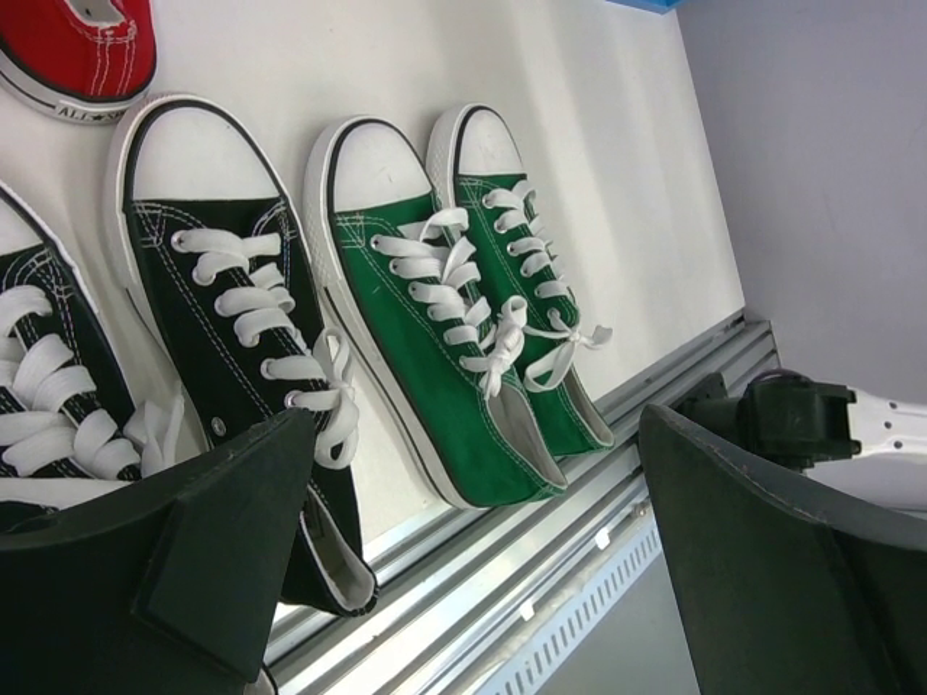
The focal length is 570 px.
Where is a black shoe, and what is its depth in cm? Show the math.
Position in the image: (210, 254)
Edge pixels: (137, 106), (376, 583)
Size in pixels = sqrt((376 - 137)^2 + (583 - 106)^2) = 534 px
Real size: about 23.6 cm
Depth = focal length * real size / size in pixels = 570 * 23.6 / 534 = 25.2 cm
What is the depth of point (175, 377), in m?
0.266
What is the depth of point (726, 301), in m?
0.732
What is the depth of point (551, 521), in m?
0.450
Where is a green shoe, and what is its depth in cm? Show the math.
Position in the image: (397, 275)
Edge pixels: (327, 131), (538, 498)
Size in pixels = sqrt((538 - 327)^2 + (498 - 131)^2) = 423 px
Real size: about 24.8 cm
Depth = focal length * real size / size in pixels = 570 * 24.8 / 423 = 33.4 cm
